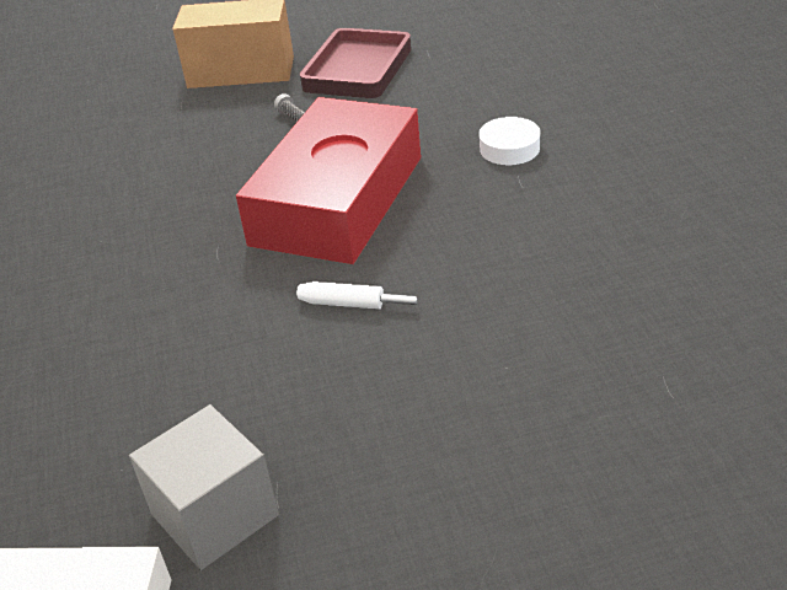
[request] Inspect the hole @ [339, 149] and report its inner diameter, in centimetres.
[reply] 3.1
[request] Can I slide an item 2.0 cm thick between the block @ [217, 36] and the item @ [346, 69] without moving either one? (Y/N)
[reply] N
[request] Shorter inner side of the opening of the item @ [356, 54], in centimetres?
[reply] 5.0
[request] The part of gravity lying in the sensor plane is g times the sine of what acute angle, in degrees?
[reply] 50
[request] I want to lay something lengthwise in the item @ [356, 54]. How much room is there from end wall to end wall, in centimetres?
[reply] 6.9
